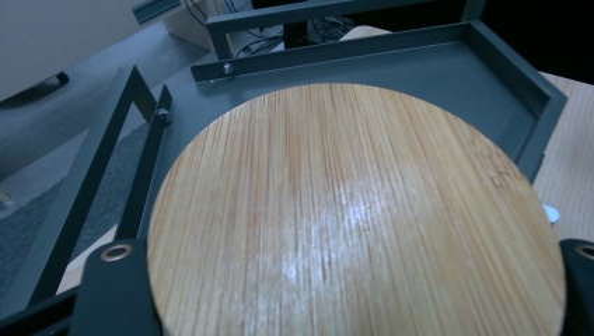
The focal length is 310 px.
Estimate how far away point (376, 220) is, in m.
0.066
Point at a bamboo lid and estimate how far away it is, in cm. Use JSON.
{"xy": [350, 216], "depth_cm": 6.7}
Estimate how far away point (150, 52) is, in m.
1.893
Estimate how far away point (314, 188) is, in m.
0.072
